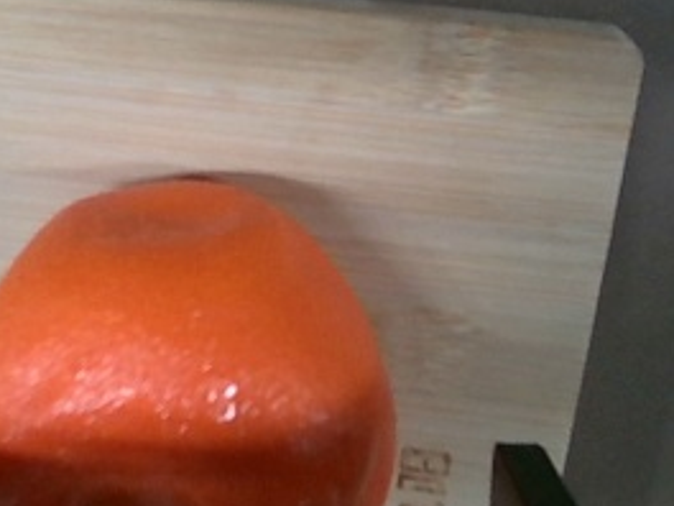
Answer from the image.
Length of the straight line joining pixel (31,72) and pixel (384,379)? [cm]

8.4 centimeters

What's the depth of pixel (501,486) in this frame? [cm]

15.4 centimeters

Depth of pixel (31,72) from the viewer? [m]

0.177 meters

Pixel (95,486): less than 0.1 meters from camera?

no

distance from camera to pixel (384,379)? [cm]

16.6 centimeters

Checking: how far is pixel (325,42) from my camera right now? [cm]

17.3 centimeters

